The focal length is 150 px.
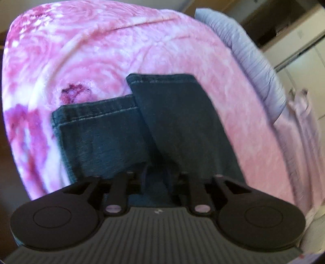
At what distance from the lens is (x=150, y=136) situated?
175mm

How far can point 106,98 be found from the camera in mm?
170

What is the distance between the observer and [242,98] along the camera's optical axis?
0.468 meters

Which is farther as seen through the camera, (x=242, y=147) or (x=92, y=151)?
(x=242, y=147)

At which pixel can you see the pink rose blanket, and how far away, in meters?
(101, 50), 0.191 meters

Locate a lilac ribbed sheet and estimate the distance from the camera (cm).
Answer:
(253, 57), 55.2 cm

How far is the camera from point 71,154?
0.398ft

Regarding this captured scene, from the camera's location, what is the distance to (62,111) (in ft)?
0.418

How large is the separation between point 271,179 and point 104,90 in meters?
0.571

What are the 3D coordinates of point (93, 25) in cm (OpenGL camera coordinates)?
(-10.3, 16.3, -18.3)

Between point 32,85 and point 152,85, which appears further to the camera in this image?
point 152,85

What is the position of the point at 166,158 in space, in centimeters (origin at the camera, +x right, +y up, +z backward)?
(0.9, -3.4, -17.2)

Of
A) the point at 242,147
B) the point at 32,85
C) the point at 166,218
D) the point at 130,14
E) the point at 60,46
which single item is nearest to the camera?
the point at 166,218

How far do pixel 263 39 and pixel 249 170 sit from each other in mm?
3959

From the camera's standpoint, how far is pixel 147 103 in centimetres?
19.1

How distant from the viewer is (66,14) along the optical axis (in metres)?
0.179

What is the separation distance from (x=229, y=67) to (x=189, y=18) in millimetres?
264

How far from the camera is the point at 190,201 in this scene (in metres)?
0.066

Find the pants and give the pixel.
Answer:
(106,142)

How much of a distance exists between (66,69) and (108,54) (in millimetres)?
70
